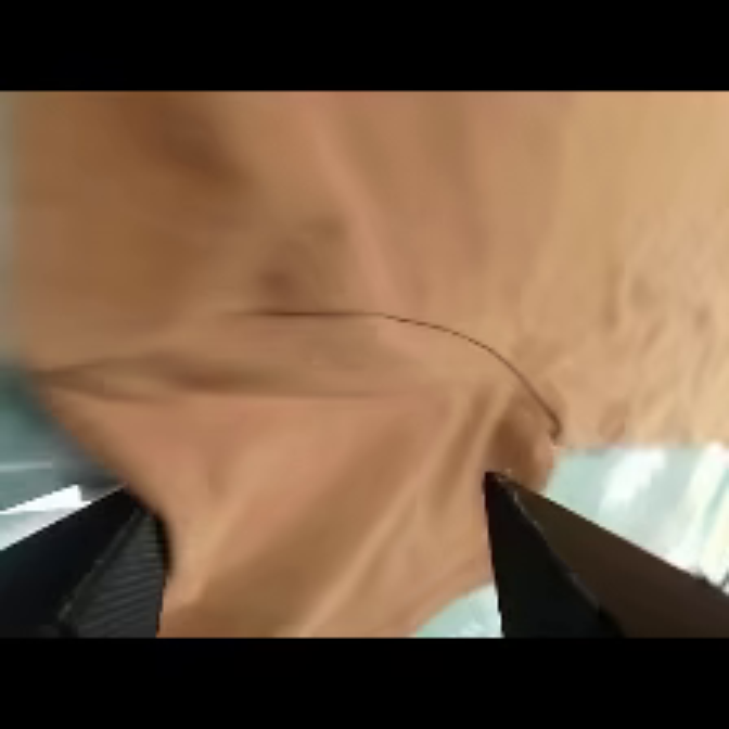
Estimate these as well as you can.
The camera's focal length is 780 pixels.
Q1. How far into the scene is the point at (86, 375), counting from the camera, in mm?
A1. I'd say 154 mm.

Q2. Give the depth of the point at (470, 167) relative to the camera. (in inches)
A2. I'd estimate 8.1 in.

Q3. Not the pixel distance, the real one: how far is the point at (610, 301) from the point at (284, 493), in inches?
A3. Around 6.4 in.

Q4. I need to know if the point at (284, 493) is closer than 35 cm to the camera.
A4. yes

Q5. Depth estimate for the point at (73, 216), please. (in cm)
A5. 13.6 cm from the camera.

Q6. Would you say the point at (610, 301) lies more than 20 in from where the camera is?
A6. no

